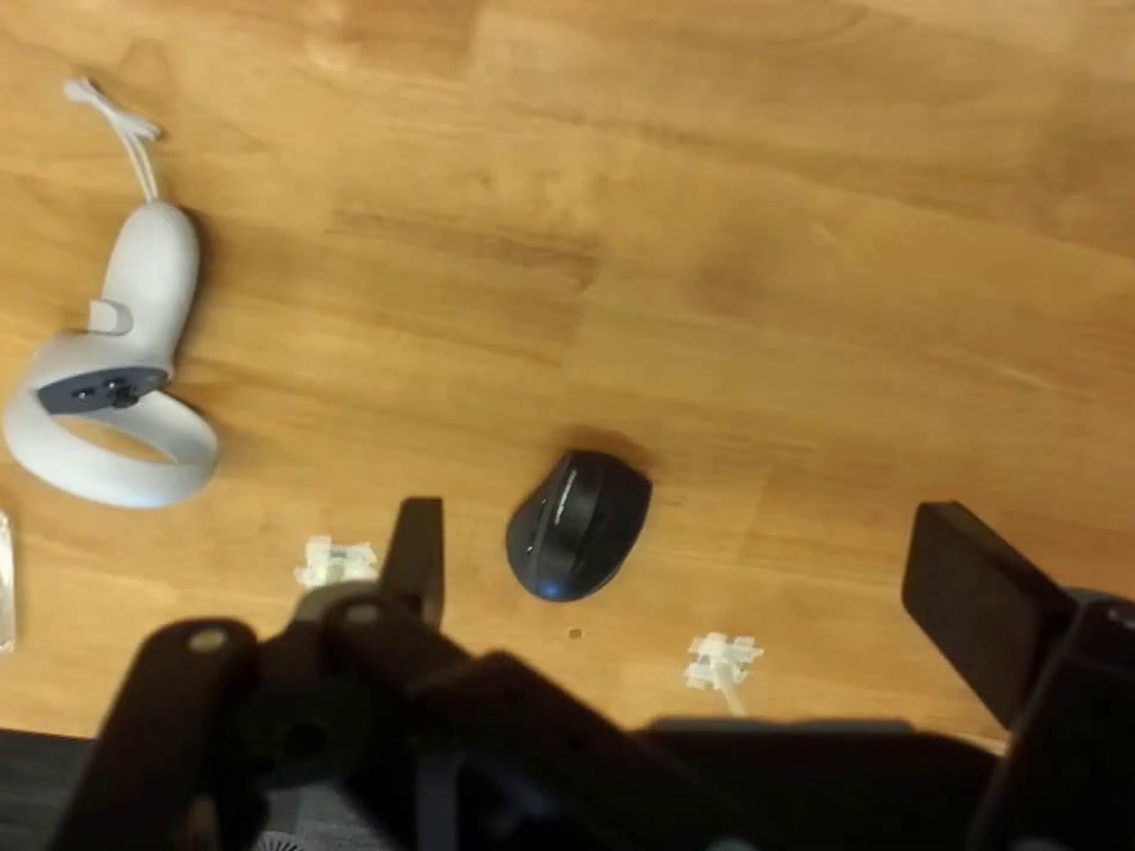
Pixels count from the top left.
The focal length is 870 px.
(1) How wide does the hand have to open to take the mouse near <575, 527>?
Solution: About 62 mm
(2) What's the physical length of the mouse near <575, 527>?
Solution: About 91 mm
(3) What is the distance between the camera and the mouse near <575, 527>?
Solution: About 466 mm
